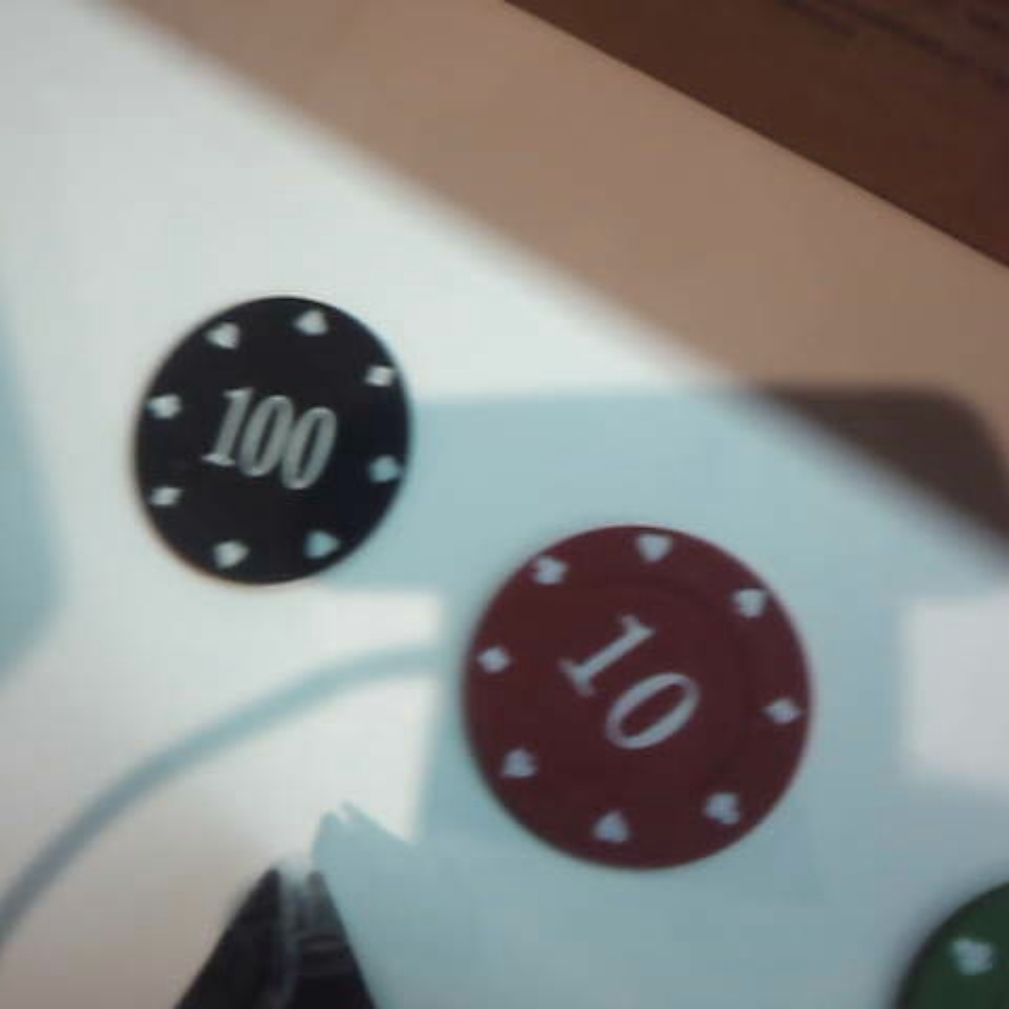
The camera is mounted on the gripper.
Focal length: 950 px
[INFO] the black chip at (274, 415) - width: 3.8 centimeters
[INFO] true distance the red chip at (637, 713) to the black chip at (274, 415): 5.9 centimeters
[INFO] viewer distance to the black chip at (274, 415): 12.6 centimeters
